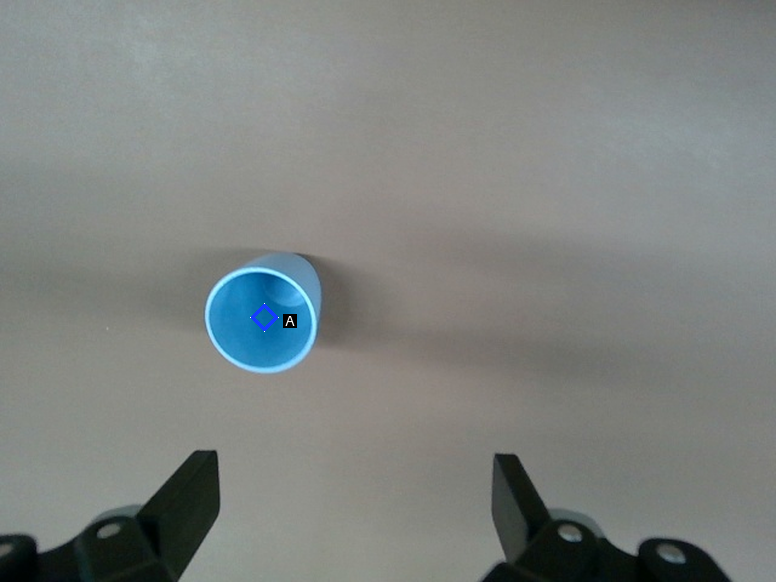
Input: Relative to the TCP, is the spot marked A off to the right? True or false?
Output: False.
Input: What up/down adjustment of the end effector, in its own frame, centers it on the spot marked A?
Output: Up 10 millimeters.
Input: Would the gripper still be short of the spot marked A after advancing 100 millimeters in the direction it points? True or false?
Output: True.
